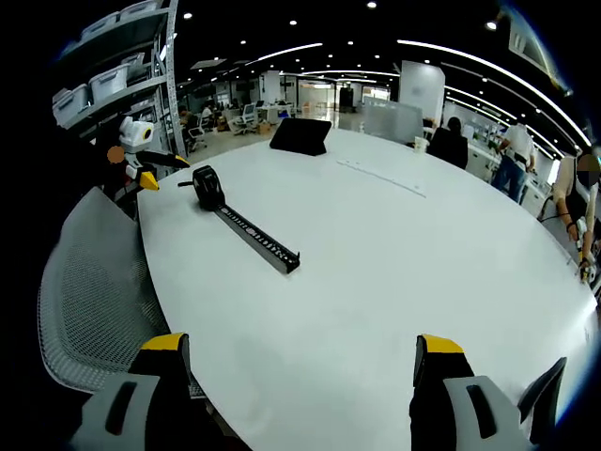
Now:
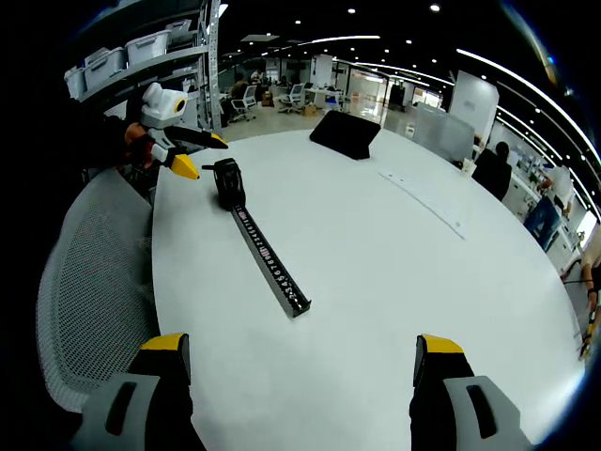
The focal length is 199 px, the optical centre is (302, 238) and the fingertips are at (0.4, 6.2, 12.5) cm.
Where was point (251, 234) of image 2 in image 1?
[236, 221]
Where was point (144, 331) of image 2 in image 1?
[149, 316]
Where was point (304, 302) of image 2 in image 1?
[293, 257]
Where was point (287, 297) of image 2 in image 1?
[278, 257]
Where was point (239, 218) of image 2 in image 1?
[223, 213]
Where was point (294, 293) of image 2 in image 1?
[283, 253]
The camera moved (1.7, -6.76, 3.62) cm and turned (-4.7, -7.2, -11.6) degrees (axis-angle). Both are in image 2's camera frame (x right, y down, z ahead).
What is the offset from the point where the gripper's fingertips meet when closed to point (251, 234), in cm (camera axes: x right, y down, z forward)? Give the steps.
Match in image 1: (236, 221)
Lens distortion: small
Without the rotation = (236, 221) rotated by (4.7, 7.2, 11.6) degrees = (268, 195)
Shift in y = 195 - 234 = -39 px
Pixels from centre = 195 - 238 = -43 px
Depth = (focal length * move down - pixels from centre * move ahead) / shift = (199 * (-6.76) - (-43) * 3.62) / (-39) = (-1345.24 - (-155.66)) / (-39) = -1189.58 / (-39) = 30.5 cm
Right of the camera ~ -8.1 cm
Down from the camera ~ -0.7 cm
From the fingertips = (right, down, depth) - fingertips = (-8.1, -0.7, 30.5) - (0.4, 6.2, 12.5) = (-8.5, -6.9, 18.0) cm
Would the fingertips close on that exact spot? no
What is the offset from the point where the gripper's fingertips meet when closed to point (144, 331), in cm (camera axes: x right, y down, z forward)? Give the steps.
Match in image 1: (149, 316)
Lens distortion: too large to triangulate
Depth by eye ~ 19.0 cm
Right of the camera ~ -22.3 cm
Down from the camera ~ 13.0 cm
From the fingertips = (right, down, depth) - fingertips = (-22.3, 13.0, 19.0) - (0.4, 6.2, 12.5) = (-22.7, 6.8, 6.5) cm
Would the fingertips close on that exact spot? no
